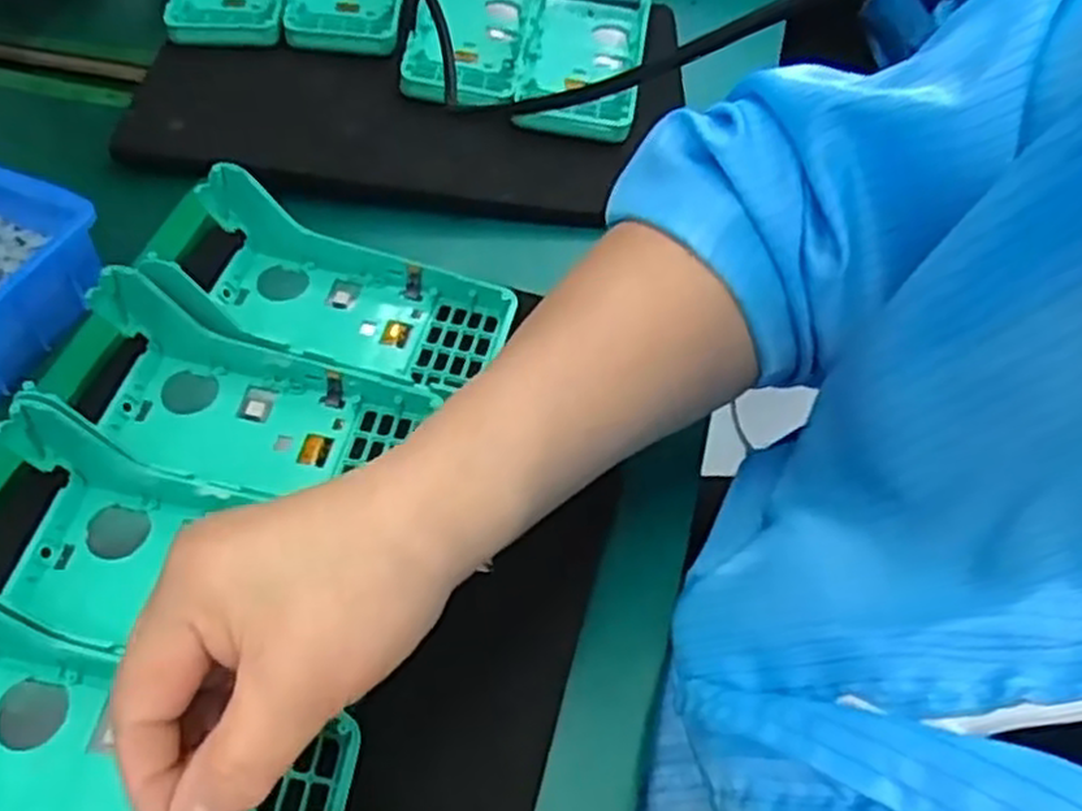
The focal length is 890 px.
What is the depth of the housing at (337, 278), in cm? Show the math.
Endpoints: (196, 194), (508, 337)
Actual span ~ 16.7 cm
Span in pixels = sqrt((508 - 196)**2 + (337 - 194)**2) = 343 px
Depth = focal length * actual span / span in pixels = 890 * 16.7 / 343 = 43.3 cm
